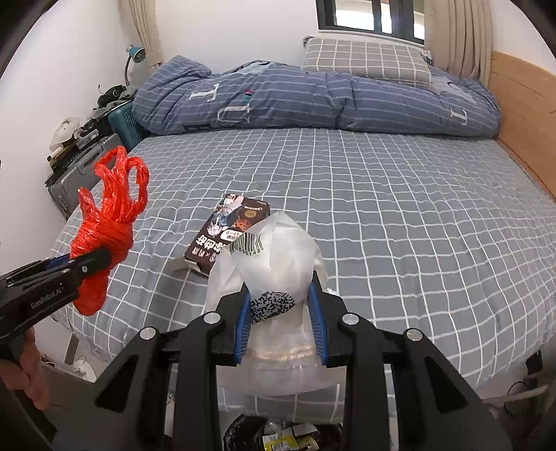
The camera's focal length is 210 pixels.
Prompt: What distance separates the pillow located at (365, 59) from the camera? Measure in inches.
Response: 27.1 inches.

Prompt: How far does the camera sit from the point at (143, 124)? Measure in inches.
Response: 33.3 inches.

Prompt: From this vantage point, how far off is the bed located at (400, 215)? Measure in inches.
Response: 15.3 inches.

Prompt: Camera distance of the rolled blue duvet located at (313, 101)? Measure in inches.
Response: 26.3 inches.

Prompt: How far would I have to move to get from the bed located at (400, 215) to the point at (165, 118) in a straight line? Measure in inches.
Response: 41.5 inches.

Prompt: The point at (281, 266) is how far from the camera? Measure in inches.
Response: 4.3 inches.

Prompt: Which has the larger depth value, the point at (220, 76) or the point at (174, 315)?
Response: The point at (220, 76).

